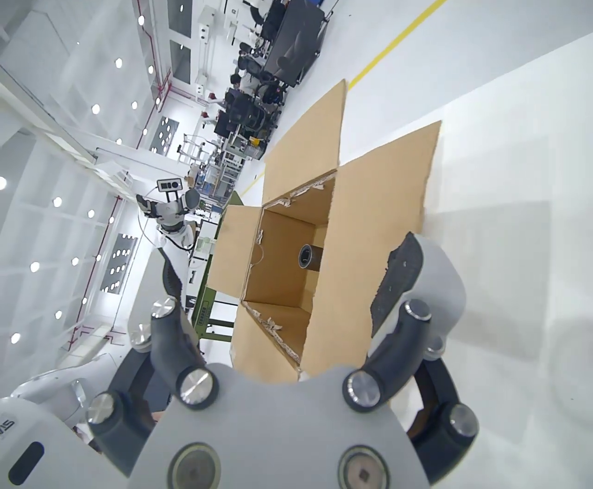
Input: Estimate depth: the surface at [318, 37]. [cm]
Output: 321.0 centimeters
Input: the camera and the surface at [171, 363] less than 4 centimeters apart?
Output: no
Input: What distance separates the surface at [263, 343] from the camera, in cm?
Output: 32.2 centimeters
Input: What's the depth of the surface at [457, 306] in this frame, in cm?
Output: 7.3 centimeters
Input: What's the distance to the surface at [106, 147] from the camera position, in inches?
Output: 179.4 inches
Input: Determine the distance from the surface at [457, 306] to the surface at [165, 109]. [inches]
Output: 303.7 inches
